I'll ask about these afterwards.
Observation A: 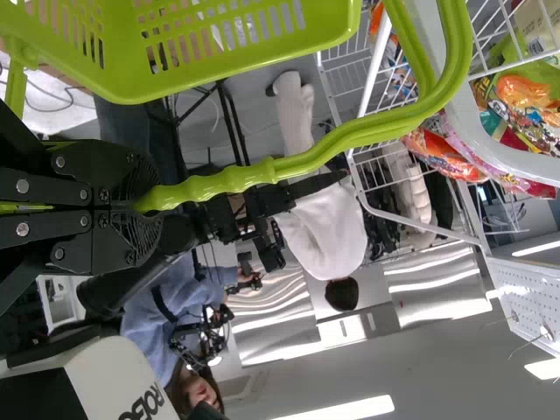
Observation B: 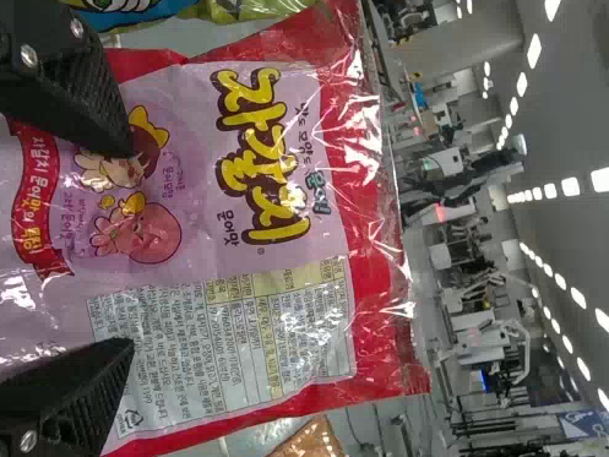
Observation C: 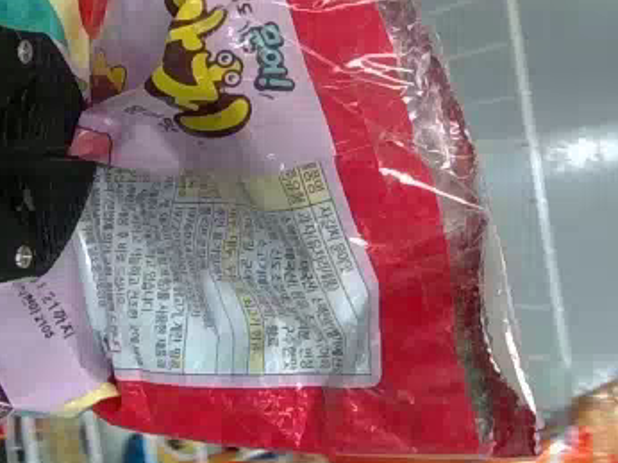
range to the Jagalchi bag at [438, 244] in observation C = 0.152 meters.
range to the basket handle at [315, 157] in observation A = 0.167 meters.
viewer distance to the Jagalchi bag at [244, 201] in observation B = 0.139 meters.
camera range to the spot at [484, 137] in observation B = 6.410 meters.
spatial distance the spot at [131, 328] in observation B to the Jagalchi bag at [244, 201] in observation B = 0.048 meters.
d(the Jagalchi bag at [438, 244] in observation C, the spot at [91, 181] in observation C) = 0.083 meters.
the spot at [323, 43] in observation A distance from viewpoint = 0.284 meters.
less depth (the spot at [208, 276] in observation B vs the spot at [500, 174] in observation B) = The spot at [208, 276] in observation B.
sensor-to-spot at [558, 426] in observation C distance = 0.311 meters.
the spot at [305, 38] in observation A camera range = 0.291 meters.
